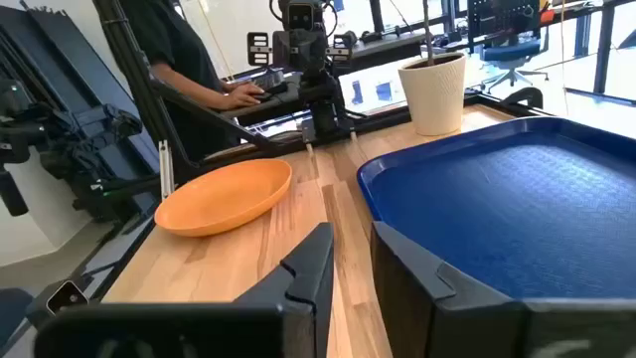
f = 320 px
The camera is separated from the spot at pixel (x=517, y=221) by 36.7 cm.
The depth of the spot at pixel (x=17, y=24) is 217.6 cm.
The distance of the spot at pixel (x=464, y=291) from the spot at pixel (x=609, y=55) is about 384.5 cm.
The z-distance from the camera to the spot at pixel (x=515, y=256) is 32.2 cm.
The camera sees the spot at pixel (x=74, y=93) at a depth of 240.7 cm.
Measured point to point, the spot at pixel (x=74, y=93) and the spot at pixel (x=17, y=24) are 50.6 cm apart.
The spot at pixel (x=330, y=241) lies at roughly 9.0 cm from the camera.
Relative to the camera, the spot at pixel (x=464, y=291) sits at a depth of 6.2 cm.
